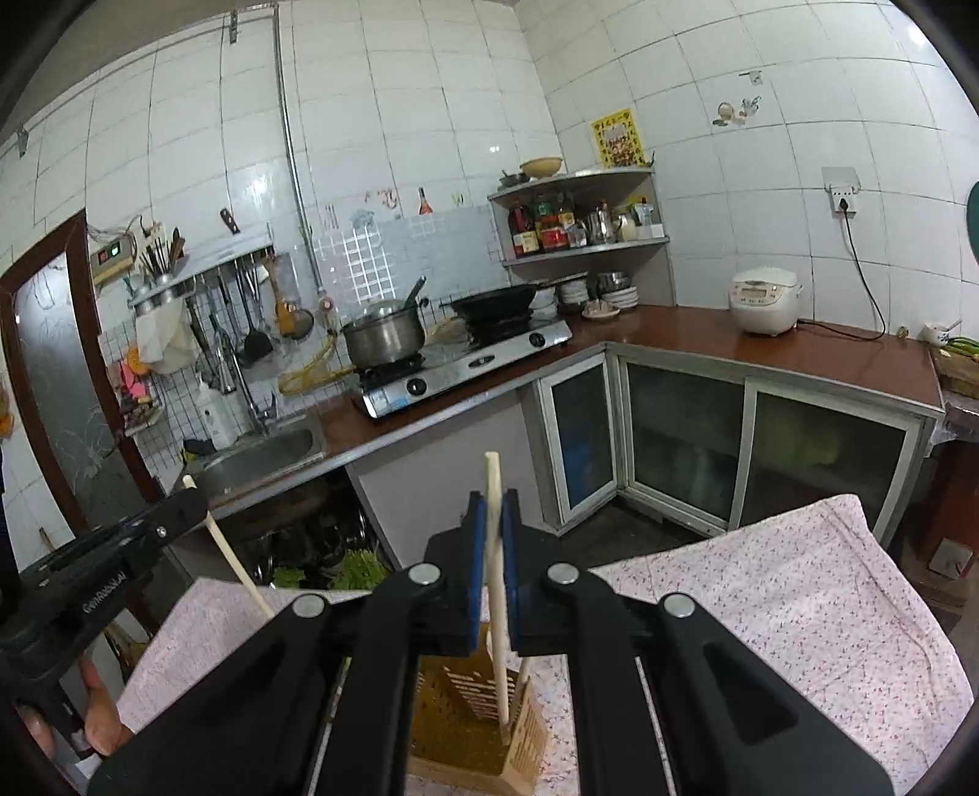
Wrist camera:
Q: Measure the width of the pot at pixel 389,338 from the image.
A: 13.6 cm
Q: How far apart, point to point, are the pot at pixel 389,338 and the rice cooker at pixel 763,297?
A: 111.1 cm
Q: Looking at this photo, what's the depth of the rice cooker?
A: 86.5 cm
